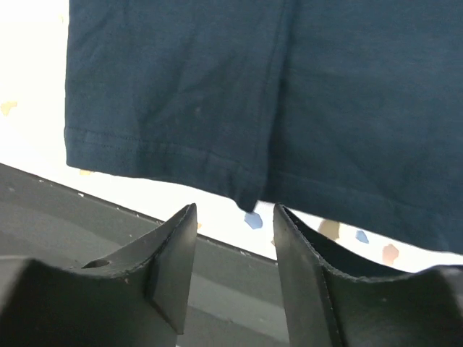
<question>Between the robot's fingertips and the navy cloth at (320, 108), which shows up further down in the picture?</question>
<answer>The robot's fingertips.</answer>
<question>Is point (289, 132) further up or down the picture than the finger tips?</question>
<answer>Up.</answer>
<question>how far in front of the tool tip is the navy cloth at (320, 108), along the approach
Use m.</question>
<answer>0.047 metres.</answer>
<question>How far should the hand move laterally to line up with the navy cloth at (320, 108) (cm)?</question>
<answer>4.7 centimetres right.</answer>
